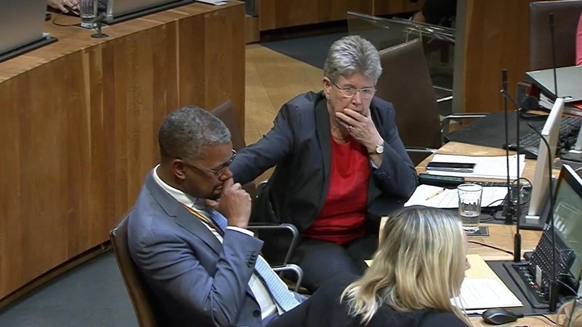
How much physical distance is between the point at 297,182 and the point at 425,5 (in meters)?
7.09

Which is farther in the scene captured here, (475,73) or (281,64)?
(281,64)

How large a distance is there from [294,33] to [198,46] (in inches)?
307

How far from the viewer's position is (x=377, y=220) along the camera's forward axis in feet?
22.5

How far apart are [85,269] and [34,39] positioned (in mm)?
1207

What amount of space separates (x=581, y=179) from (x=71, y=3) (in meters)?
4.47

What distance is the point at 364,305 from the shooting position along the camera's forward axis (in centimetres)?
414

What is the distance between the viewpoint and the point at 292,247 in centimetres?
659

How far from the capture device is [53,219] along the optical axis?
8.12 m

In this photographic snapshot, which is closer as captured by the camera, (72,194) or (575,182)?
(575,182)

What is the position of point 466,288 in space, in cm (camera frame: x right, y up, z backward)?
(50, -35, -530)

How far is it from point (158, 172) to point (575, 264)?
1199mm

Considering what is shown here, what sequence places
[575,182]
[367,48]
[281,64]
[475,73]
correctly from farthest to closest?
[281,64], [475,73], [367,48], [575,182]

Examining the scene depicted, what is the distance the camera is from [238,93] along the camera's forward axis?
404 inches

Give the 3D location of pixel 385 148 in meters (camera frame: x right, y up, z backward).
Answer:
(0.34, 0.05, -6.70)

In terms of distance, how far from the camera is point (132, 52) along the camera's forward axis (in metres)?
8.67

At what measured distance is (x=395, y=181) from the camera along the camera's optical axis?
6684mm

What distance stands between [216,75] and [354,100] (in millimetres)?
3297

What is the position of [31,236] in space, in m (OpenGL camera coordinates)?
(-1.09, -0.31, -7.89)

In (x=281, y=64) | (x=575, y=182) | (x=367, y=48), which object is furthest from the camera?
(x=281, y=64)

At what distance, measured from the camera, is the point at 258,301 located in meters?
5.51

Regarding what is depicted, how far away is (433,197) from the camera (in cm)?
661
